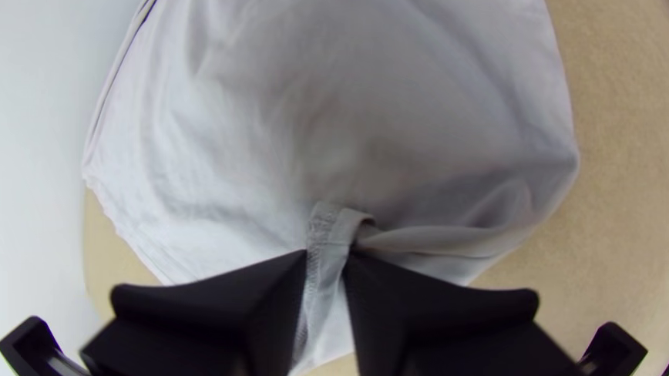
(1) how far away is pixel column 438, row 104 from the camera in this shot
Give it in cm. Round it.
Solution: 11 cm from the camera.
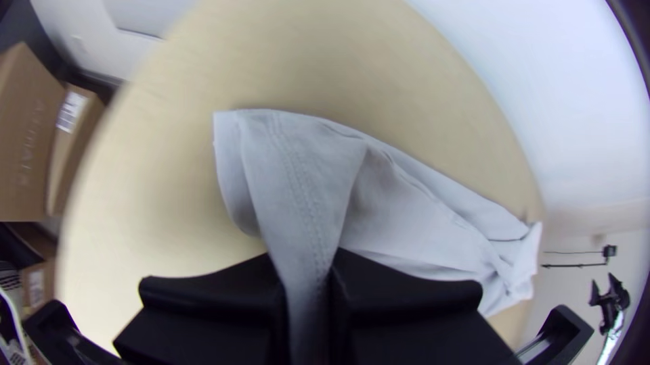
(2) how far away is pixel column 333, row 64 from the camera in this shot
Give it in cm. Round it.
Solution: 16 cm from the camera.
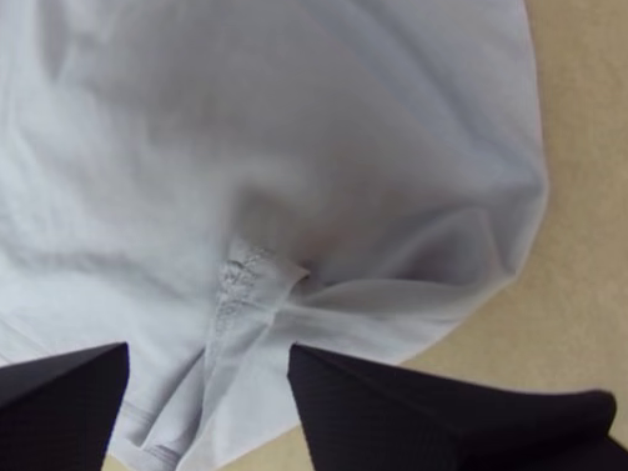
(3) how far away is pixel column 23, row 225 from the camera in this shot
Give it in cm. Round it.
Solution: 20 cm from the camera.
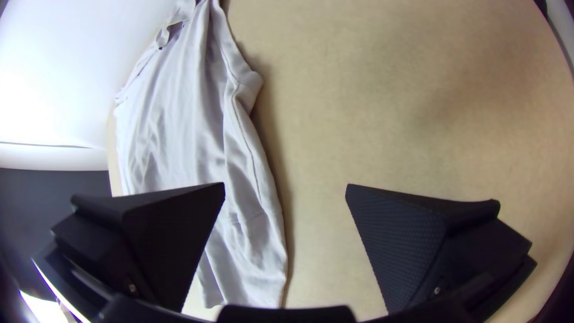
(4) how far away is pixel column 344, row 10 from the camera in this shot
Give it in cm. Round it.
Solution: 16 cm from the camera.
